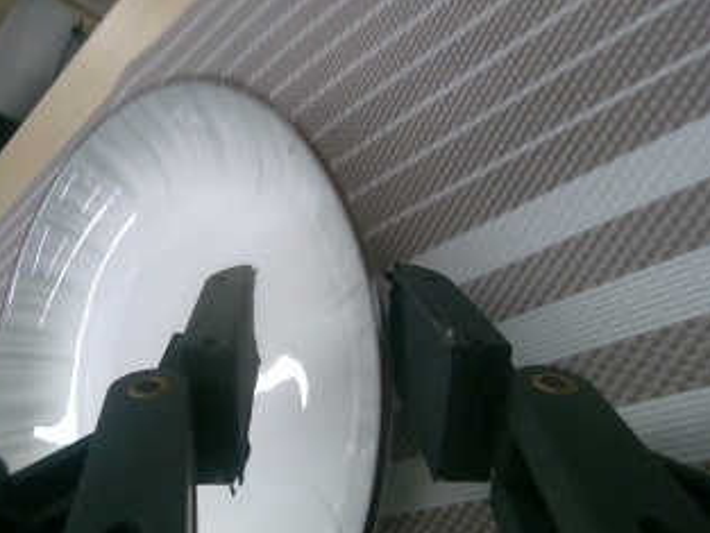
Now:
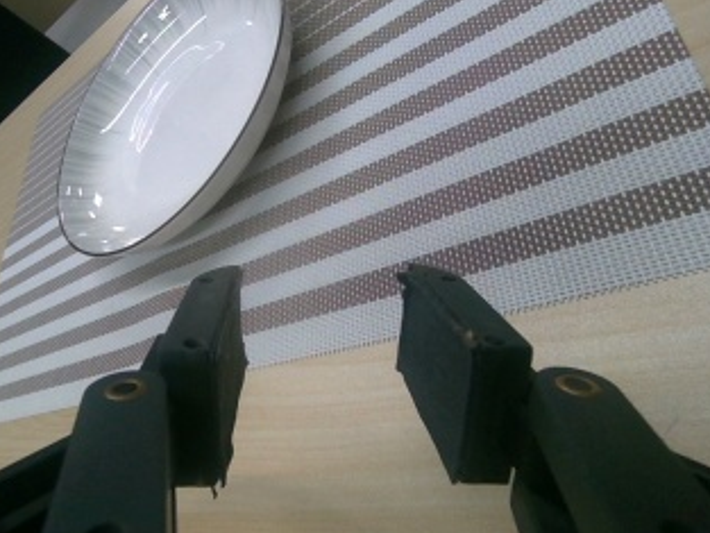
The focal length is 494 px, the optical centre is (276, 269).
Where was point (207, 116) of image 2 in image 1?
hidden
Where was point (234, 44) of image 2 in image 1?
[226, 229]
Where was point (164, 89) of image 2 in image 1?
[122, 293]
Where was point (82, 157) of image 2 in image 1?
[18, 421]
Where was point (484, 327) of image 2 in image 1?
on the gripper
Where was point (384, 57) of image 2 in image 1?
[587, 327]
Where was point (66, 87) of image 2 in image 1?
out of view
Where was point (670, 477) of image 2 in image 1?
on the gripper
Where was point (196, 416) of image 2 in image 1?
on the gripper
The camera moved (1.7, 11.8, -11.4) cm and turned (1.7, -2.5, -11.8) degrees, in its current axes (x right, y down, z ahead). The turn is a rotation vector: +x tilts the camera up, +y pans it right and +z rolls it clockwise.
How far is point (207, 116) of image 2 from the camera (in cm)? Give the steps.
In image 1: hidden, so can't triangulate
Estimated depth ≈ 28.2 cm
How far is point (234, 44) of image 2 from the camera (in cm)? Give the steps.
In image 1: (226, 229)
Lens distortion: small
Corrected for the turn = (226, 229) rotated by (-1.7, 2.5, 11.8) degrees = (255, 237)
Shift in y = 237 - 44 = 193 px
Pixels from centre = 237 - 269 = -32 px
Depth = (focal length * move down - pixels from centre * move ahead) / shift = (494 * 11.8 - (-32) * (-11.4)) / 193 = (5829.2 - 364.8) / 193 = 5464.4 / 193 = 28.3 cm
